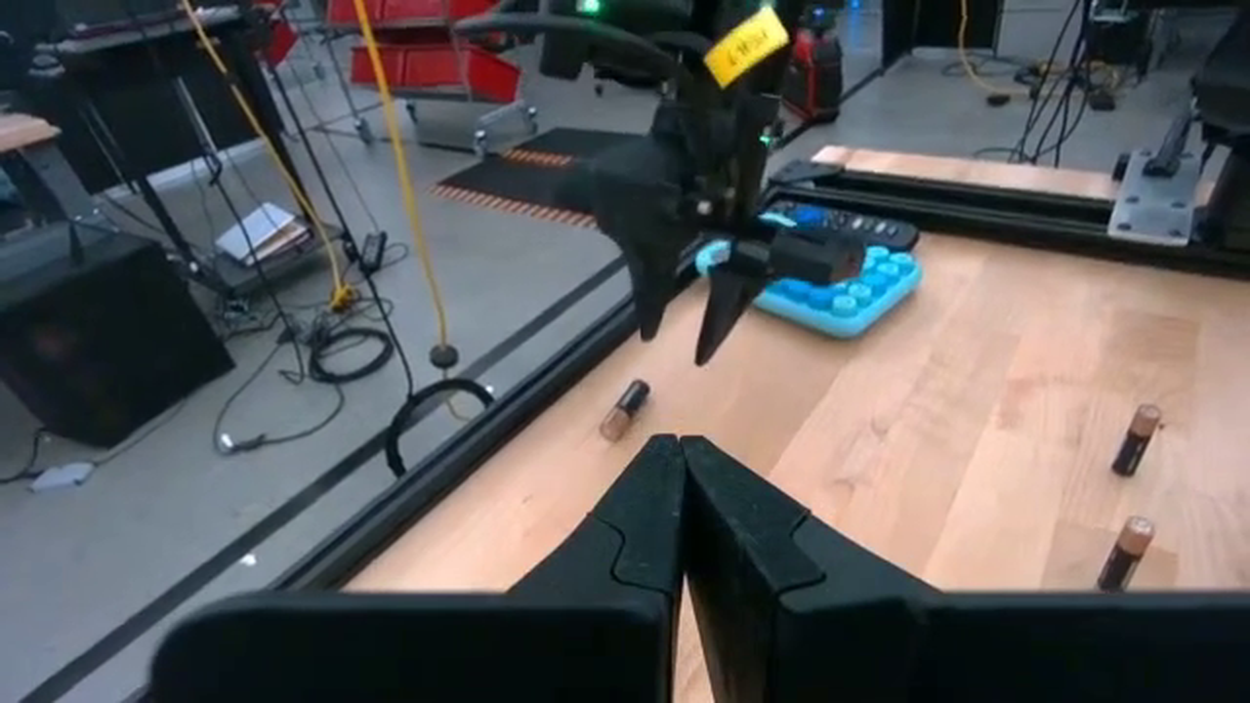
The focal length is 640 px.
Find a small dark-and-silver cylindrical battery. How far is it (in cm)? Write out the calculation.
Location: (618, 420)
Endpoints: (605, 437), (645, 384)
Size in pixels = sqrt((645 - 605)^2 + (437 - 384)^2) = 66 px
Physical size: about 4.5 cm
Depth = focal length * physical size / size in pixels = 640 * 4.5 / 66 = 43.6 cm
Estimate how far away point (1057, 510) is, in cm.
32.4
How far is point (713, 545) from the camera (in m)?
0.082
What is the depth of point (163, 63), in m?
2.057
